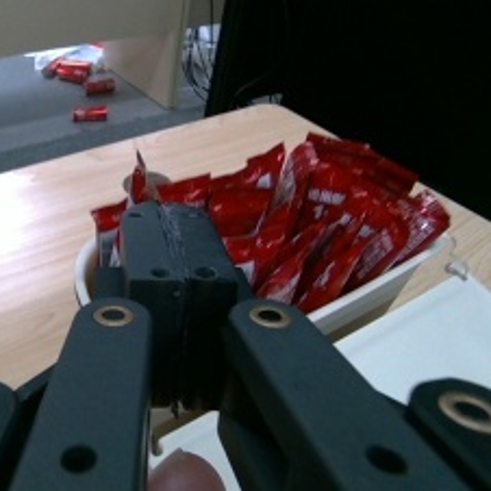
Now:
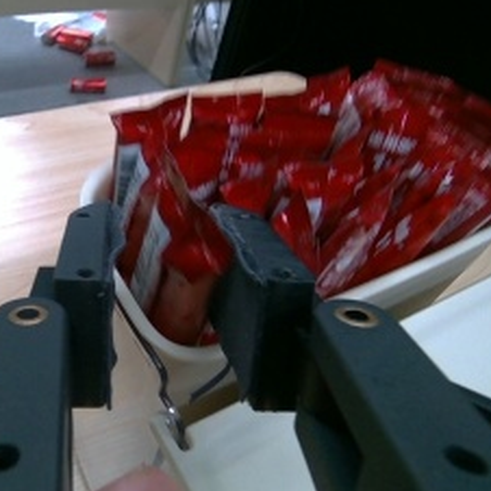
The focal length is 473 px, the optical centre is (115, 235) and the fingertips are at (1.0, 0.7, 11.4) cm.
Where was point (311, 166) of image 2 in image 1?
[243, 238]
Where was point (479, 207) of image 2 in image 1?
[389, 249]
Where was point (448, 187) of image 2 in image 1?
[367, 234]
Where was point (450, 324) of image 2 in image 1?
[373, 344]
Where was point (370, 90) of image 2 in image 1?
[303, 157]
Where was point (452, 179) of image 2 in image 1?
[370, 226]
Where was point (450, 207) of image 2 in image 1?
[368, 250]
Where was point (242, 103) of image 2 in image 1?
[194, 184]
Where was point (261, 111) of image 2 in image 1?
[210, 190]
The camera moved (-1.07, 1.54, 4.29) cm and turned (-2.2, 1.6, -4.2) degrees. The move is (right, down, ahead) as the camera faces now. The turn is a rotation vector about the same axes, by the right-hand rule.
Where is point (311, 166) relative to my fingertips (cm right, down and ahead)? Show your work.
Match in image 1: (243, 238)
Lens distortion: small
Corrected for the turn = (243, 238) rotated by (2.2, -1.6, 4.2) degrees = (229, 229)
Parallax in x = 229 − 311 = -82 px
Pixels from centre = 229 − 115 = 114 px
Depth = (focal length × move right − pixels from centre × move ahead) ÷ parallax = (473 × (-1.07) − 114 × 4.29) ÷ (-82) = (-506.11 − 489.06) ÷ (-82) = -995.17 ÷ (-82) = 12.1 cm
Right of the camera = (x − centre x) × depth ÷ focal length = (311 − 115) × 12.1 ÷ 473 = 5.0 cm
Down from the camera = (y − centre y) × depth ÷ focal length = (166 − 235) × 12.1 ÷ 473 = -1.8 cm
From the fingertips = (right, down, depth) − fingertips = (5.0, -1.8, 12.1) − (1.0, 0.7, 11.4) = (4.0, -2.5, 0.7) cm
Would closing now pinch that exact spot? no
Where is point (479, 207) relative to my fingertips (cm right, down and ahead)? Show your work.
Match in image 1: (389, 249)
Lens distortion: small
Corrected for the turn = (389, 249) rotated by (2.2, -1.6, 4.2) degrees = (370, 250)
Parallax in x = 370 − 479 = -109 px
Pixels from centre = 370 − 115 = 255 px
Depth = (focal length × move right − pixels from centre × move ahead) ÷ parallax = (473 × (-1.07) − 255 × 4.29) ÷ (-109) = (-506.11 − 1093.95) ÷ (-109) = -1600.06 ÷ (-109) = 14.7 cm
Right of the camera = (x − centre x) × depth ÷ focal length = (479 − 115) × 14.7 ÷ 473 = 11.3 cm
Down from the camera = (y − centre y) × depth ÷ focal length = (207 − 235) × 14.7 ÷ 473 = -0.9 cm
From the fingertips = (right, down, depth) − fingertips = (11.3, -0.9, 14.7) − (1.0, 0.7, 11.4) = (10.3, -1.6, 3.3) cm
Would closing now pinch that exact spot? no
